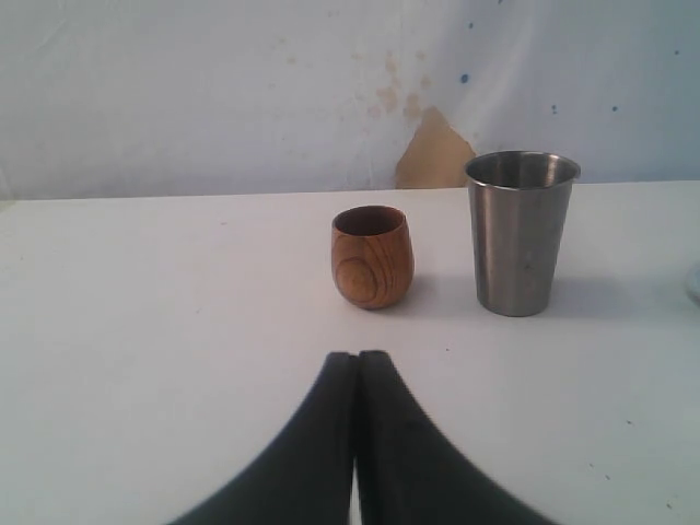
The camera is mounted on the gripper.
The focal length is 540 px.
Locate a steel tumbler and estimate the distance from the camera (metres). column 521, row 232, 0.408 m
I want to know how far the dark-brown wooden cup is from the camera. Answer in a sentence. The distance from the camera to the dark-brown wooden cup is 0.443 m.
